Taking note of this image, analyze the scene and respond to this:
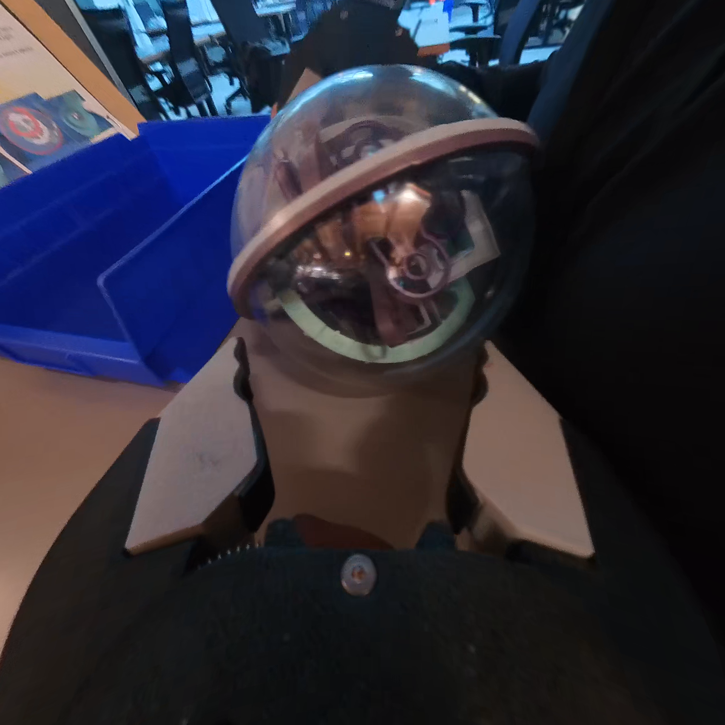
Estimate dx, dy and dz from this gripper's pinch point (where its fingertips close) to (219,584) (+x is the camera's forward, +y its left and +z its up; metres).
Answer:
(-0.104, 0.023, -0.050)

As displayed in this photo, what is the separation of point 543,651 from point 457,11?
470.5 cm

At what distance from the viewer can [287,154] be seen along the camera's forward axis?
10.9 cm

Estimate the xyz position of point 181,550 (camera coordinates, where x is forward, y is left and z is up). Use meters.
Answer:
(0.056, 0.034, -0.035)

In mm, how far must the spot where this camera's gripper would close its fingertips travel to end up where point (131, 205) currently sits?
376

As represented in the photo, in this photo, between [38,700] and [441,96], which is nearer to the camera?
[38,700]

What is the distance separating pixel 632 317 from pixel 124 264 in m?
0.241

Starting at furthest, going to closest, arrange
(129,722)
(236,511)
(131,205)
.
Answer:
1. (131,205)
2. (236,511)
3. (129,722)

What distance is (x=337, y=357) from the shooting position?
114 mm

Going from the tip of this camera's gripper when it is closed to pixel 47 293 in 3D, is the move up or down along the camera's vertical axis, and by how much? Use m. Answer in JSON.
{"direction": "up", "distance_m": 0.051}

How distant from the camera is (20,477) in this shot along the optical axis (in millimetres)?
201

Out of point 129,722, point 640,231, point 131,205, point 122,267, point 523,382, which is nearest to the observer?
point 129,722

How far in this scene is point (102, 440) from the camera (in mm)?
213

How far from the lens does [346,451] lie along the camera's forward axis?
189 mm

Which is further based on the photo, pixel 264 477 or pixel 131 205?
pixel 131 205

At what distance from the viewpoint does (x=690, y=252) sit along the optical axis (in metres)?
0.106

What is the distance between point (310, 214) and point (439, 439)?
0.147 meters

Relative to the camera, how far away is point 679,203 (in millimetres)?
111

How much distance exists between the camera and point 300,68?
209 millimetres

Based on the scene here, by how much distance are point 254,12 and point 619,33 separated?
2.664m

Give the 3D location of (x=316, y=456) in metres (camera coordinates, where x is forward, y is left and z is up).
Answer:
(0.189, 0.028, -0.058)

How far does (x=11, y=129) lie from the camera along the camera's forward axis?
0.990ft

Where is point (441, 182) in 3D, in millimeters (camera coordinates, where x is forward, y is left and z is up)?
(95, -25, 56)

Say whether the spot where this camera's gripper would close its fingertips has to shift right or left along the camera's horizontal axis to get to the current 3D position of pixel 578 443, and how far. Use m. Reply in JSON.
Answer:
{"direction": "right", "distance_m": 0.056}

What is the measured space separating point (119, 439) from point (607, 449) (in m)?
0.290

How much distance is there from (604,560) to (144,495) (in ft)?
0.301

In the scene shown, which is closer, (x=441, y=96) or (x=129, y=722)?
(x=129, y=722)
